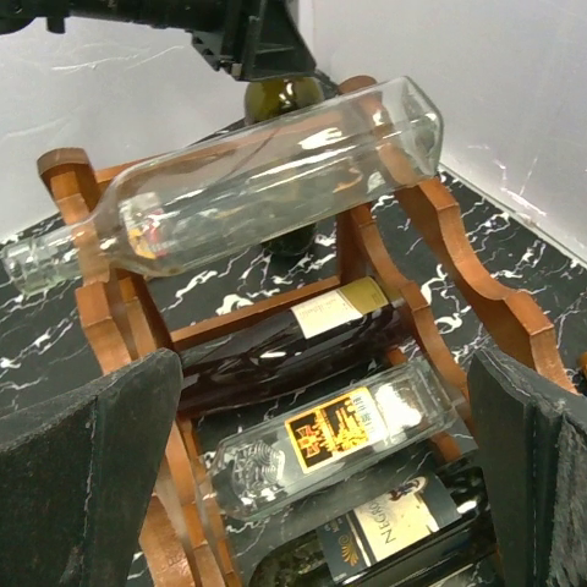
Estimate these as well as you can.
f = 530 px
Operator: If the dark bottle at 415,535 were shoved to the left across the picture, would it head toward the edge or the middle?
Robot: the middle
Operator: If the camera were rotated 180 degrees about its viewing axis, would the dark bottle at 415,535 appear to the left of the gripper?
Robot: yes
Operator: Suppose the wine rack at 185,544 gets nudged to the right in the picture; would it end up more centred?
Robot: yes
